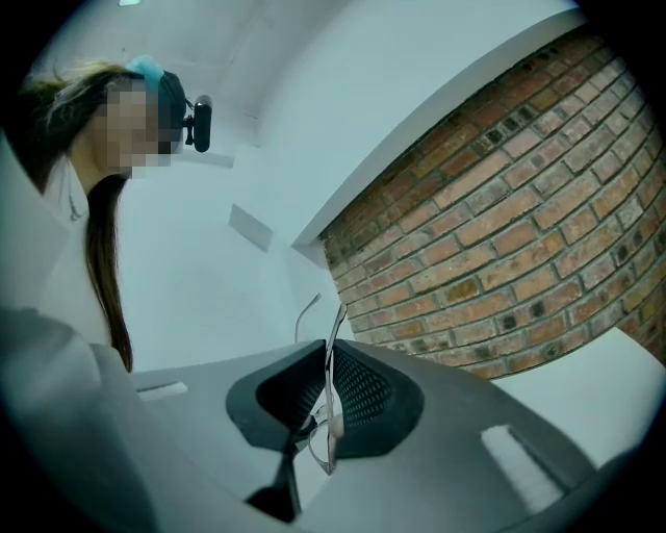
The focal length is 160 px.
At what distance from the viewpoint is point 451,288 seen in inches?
14.06

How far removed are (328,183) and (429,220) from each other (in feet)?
1.064

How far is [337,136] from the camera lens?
0.420m

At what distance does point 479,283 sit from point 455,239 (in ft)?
0.418

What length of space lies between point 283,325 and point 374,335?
34.0 cm

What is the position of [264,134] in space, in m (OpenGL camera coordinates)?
(-0.498, 0.940, -0.889)

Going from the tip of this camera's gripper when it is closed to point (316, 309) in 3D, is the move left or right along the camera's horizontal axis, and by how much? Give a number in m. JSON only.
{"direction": "left", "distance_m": 0.059}

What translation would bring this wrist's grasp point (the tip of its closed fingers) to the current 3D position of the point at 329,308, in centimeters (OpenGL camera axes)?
(-1.1, -12.9, -52.4)

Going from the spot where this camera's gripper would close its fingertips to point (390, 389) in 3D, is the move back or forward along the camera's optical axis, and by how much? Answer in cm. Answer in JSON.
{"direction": "back", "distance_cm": 5.6}

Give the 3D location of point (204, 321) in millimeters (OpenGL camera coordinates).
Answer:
(-439, -193, -427)

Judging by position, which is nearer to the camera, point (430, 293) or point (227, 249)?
point (430, 293)

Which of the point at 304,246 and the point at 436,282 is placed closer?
the point at 436,282

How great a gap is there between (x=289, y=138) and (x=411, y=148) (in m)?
0.578

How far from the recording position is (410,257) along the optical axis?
17.44 inches

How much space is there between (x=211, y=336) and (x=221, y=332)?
0.035m

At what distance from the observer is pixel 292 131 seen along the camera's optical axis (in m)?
0.621

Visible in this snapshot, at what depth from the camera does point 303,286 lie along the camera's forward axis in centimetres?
61.9

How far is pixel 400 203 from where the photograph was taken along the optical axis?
1.503 feet

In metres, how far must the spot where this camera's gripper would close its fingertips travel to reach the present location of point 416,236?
0.430

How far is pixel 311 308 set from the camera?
597 mm

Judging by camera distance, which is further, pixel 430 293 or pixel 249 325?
pixel 249 325

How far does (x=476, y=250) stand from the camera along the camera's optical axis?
311 mm

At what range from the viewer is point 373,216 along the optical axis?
1.755 ft

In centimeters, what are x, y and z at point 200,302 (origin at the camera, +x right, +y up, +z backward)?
(-46.8, -13.3, -44.5)

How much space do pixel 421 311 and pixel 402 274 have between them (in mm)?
128

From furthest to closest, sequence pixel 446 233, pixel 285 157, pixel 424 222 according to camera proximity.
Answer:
pixel 285 157, pixel 424 222, pixel 446 233

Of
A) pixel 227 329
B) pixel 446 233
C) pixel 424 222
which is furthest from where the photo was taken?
pixel 227 329
